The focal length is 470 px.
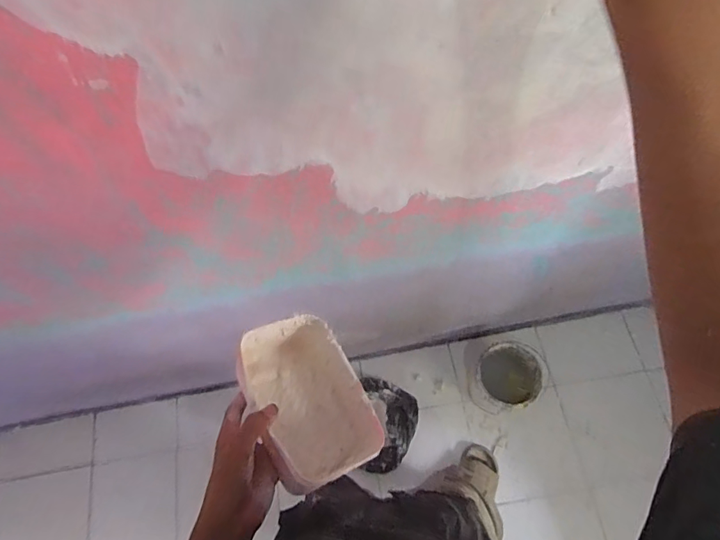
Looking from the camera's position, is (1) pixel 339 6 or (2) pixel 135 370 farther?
(2) pixel 135 370

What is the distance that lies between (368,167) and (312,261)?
285 millimetres

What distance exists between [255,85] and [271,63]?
0.032 meters

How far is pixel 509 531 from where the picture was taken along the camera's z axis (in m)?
1.402

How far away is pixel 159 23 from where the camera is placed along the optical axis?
0.388m

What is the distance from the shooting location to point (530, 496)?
1507mm

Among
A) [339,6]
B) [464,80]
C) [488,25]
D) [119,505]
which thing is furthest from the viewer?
[119,505]

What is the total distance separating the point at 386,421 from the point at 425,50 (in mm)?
1250

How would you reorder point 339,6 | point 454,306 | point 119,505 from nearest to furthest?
point 339,6, point 454,306, point 119,505

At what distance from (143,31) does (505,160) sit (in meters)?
0.488

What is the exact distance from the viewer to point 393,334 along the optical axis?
140.7 cm

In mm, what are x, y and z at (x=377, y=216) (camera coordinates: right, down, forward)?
(29, -86, 756)

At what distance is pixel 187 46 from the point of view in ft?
1.354

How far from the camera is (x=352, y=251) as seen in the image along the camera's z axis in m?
0.876

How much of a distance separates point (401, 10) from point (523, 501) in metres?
1.458

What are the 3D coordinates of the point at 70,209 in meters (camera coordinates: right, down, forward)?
(-0.387, -0.081, 0.628)

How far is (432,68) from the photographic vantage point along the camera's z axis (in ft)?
1.612

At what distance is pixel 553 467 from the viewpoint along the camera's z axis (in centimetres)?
153.0

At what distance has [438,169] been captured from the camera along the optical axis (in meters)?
0.674

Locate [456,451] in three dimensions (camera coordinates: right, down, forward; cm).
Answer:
(31.9, 59.8, 154.9)

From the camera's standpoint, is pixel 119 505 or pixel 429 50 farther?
pixel 119 505

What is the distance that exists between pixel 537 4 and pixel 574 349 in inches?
54.04

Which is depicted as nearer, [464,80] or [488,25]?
[488,25]
